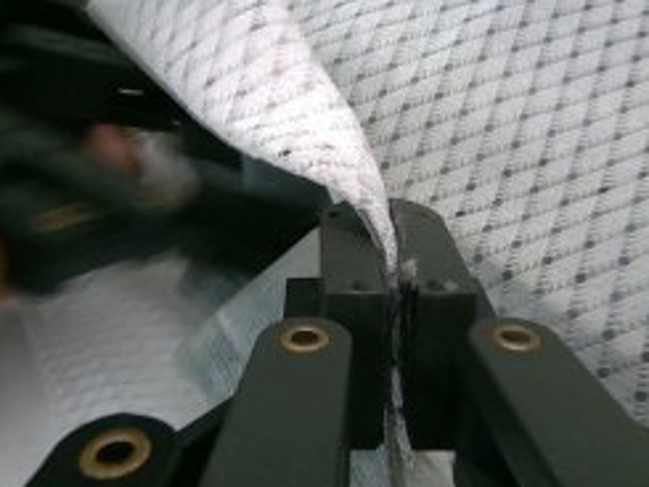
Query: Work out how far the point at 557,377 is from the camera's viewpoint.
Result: The range from the camera to the point at 557,377 is 6.4 cm.
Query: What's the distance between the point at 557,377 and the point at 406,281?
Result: The segment joining the point at 557,377 and the point at 406,281 has a length of 2.7 cm.
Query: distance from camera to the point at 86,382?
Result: The distance between the camera and the point at 86,382 comes out to 19.7 cm.
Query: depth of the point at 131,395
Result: In camera coordinates, the point at 131,395 has a depth of 18.8 cm.
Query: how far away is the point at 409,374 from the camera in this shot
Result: The point at 409,374 appears at a camera distance of 8.2 cm.
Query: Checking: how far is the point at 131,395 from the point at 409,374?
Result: A straight line from the point at 131,395 to the point at 409,374 would be 13.3 cm long.
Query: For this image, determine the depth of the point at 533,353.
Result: The distance between the camera and the point at 533,353 comes out to 6.8 cm.
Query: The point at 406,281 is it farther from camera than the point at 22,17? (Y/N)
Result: N
